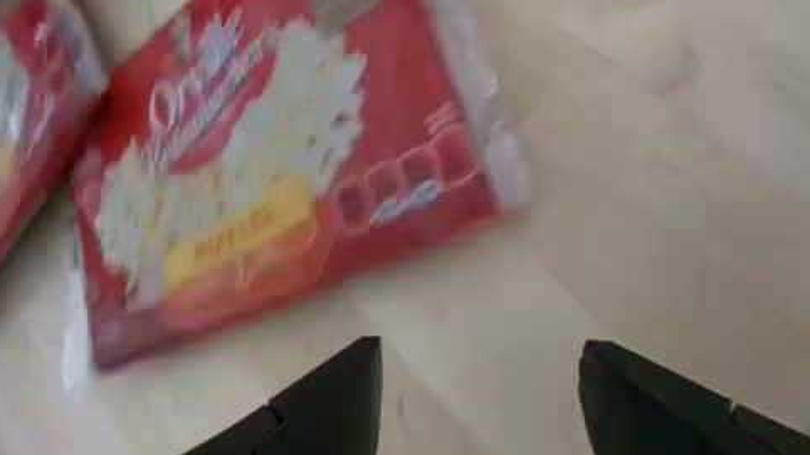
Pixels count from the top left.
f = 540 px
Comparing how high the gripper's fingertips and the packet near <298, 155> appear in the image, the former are lower.
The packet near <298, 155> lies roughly 3 in from the fingertips.
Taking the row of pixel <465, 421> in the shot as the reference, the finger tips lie above it.
